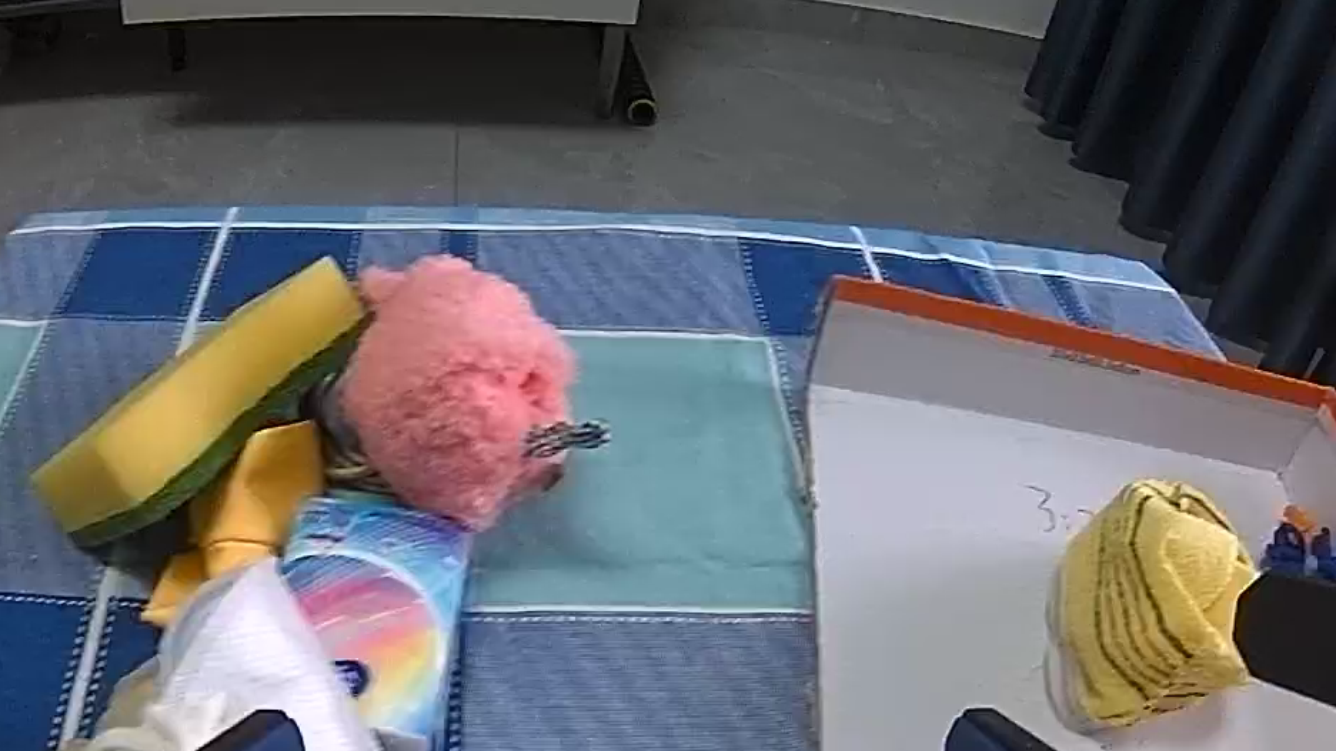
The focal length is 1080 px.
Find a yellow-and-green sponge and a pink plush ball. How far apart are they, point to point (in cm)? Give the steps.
Yellow-and-green sponge: at (201, 417), depth ≈ 28.1 cm
Pink plush ball: at (463, 407), depth ≈ 28.2 cm
Offset in the image plane ≈ 7.5 cm
Depth offset = 28.2 − 28.1 = 0.1 cm
Distance = √(offset in the image plane² + depth offset²) = √(7.5² + 0.1²) = 7.5 cm
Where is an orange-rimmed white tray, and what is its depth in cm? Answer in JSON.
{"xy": [1074, 370], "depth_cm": 39.0}
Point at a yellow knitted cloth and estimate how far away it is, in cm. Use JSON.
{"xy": [1152, 611], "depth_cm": 27.7}
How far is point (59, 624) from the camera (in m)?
0.290
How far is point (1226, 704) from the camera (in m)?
0.324
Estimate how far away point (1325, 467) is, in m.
0.382
